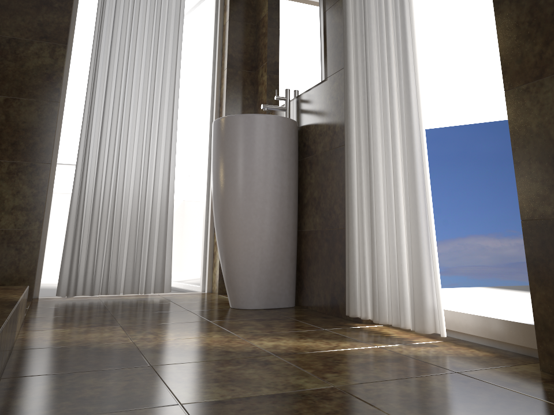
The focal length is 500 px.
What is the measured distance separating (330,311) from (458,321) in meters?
0.68

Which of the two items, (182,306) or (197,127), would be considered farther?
(197,127)

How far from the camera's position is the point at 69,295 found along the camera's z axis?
9.08 ft

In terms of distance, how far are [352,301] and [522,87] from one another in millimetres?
1032

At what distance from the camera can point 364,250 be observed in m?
1.96

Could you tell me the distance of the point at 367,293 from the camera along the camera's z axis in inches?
76.8

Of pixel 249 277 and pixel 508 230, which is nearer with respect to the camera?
pixel 249 277

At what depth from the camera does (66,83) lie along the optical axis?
118 inches

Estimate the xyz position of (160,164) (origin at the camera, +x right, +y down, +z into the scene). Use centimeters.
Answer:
(-70, -26, 304)

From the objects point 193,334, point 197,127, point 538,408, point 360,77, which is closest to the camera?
point 538,408

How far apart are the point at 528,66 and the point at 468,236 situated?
15134 mm

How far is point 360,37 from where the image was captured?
1.99m

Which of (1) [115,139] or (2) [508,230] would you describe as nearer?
(1) [115,139]

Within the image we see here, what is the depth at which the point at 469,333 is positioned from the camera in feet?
5.54

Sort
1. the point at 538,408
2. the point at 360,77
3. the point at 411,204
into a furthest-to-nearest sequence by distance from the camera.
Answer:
the point at 360,77
the point at 411,204
the point at 538,408

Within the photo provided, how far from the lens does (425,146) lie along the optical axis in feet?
5.49

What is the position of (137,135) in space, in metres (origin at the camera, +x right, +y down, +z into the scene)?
(-0.84, -0.43, 2.99)

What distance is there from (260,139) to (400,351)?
1.19 m

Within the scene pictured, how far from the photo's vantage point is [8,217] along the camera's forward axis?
2.73 metres

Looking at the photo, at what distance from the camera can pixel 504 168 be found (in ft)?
49.1

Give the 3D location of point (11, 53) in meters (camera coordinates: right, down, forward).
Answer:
(-1.52, -0.86, 2.75)

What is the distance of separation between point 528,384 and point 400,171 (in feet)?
2.57

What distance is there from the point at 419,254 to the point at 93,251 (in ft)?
6.10
